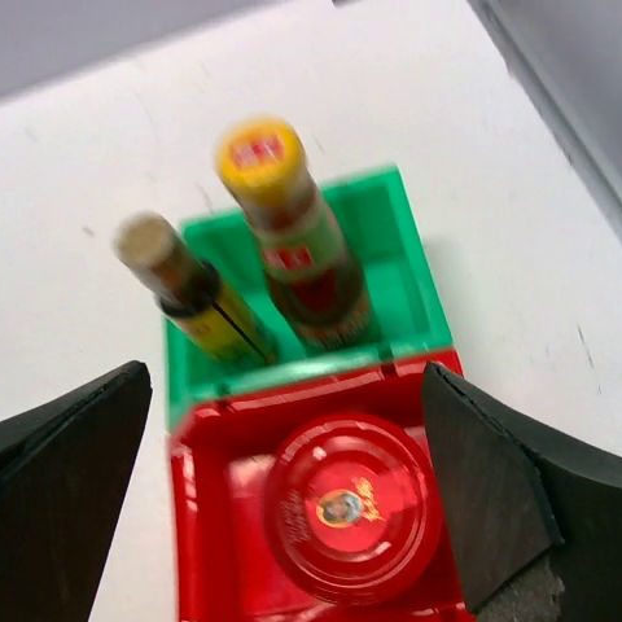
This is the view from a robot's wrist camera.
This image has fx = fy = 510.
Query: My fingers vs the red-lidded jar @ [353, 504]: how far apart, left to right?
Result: For the red-lidded jar @ [353, 504]: 0.02 metres right.
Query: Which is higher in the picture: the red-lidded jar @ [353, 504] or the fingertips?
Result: In the picture, the fingertips appear higher than the red-lidded jar @ [353, 504].
